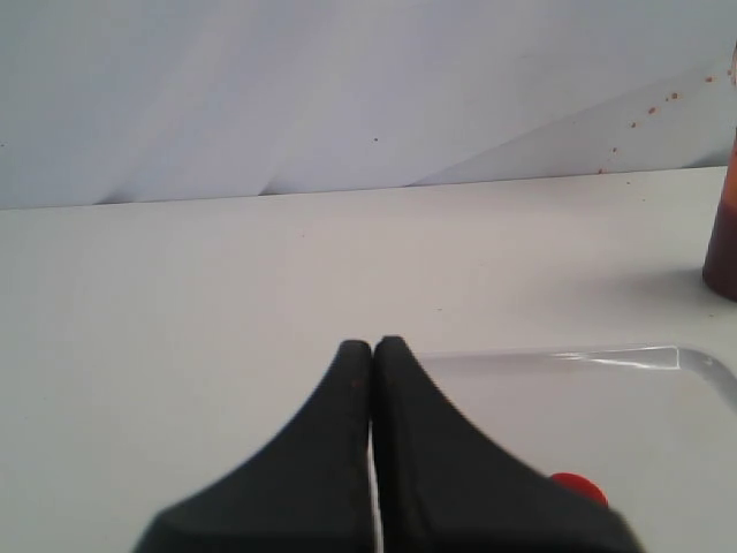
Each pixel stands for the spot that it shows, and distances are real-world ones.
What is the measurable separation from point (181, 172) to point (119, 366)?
323 mm

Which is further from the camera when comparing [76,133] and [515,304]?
[76,133]

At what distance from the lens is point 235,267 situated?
0.573m

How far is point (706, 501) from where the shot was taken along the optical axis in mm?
314

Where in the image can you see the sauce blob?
[582, 487]

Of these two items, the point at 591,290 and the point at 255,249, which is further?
the point at 255,249

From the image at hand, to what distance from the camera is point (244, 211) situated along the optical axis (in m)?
0.690

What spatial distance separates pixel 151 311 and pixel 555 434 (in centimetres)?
35.4

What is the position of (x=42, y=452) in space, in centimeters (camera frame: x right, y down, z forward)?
(-21.4, 13.2, 37.7)

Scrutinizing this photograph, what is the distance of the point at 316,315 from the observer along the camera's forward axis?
49.3 centimetres

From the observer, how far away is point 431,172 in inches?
27.93

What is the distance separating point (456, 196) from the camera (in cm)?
68.5

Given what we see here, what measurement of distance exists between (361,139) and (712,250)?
0.384 m

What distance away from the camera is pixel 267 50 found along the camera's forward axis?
2.066 feet

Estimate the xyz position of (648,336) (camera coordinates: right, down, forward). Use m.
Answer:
(0.215, 0.066, 0.437)

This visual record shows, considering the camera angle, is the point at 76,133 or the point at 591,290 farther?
the point at 76,133

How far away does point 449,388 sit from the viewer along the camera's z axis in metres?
0.402

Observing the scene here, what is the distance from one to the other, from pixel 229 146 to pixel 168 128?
73 mm
